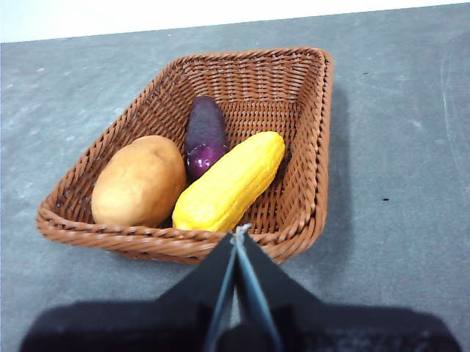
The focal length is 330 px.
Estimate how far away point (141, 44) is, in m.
0.679
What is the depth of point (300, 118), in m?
0.363
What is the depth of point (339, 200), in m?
0.282
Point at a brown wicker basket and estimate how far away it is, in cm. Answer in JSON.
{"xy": [273, 89], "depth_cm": 39.9}
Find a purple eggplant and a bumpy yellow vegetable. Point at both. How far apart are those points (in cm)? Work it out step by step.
Purple eggplant: pixel (206, 138), depth ≈ 28.7 cm
Bumpy yellow vegetable: pixel (214, 203), depth ≈ 22.5 cm
Offset in the image plane ≈ 5.2 cm
Depth offset = 28.7 − 22.5 = 6.2 cm
Straight-line distance = √(offset in the image plane² + depth offset²) = √(5.2² + 6.2²) = 8.1 cm
